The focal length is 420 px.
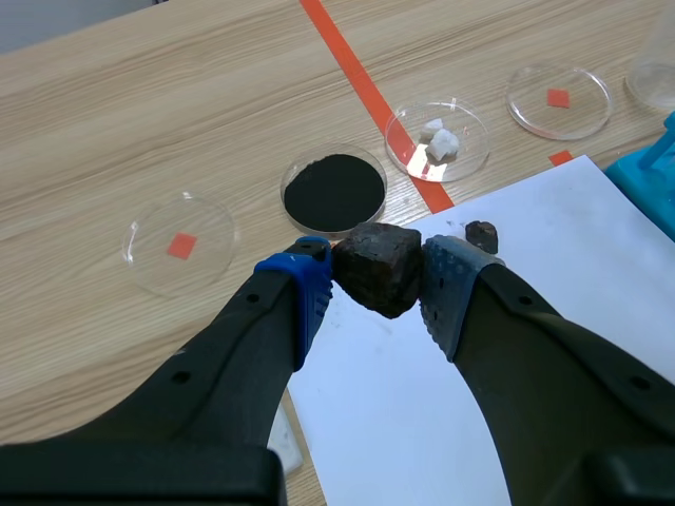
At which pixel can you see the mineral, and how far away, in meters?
(380, 264), 0.140 meters

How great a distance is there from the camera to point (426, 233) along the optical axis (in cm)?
32.7

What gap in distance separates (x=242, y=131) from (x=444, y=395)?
28.8 cm

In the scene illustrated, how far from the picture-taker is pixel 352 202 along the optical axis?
0.341 metres

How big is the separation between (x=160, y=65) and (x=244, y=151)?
0.518 ft

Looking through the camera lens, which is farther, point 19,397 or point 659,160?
point 659,160

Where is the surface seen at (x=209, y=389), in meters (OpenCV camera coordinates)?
(-0.024, 0.024, 0.076)

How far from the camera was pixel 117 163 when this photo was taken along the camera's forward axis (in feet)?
1.245

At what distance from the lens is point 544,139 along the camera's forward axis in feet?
1.184

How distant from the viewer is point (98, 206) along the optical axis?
36.0 centimetres

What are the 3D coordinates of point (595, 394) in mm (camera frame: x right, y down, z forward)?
(45, 24, 73)

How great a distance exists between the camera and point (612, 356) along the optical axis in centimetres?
7.9

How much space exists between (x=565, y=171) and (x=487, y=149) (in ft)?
0.217

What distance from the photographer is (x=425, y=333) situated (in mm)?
294

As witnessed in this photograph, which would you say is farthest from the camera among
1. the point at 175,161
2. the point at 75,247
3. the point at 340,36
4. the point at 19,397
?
the point at 340,36

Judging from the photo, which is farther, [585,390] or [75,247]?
[75,247]

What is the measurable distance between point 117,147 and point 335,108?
20.9 cm

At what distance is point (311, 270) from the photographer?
13.0 cm
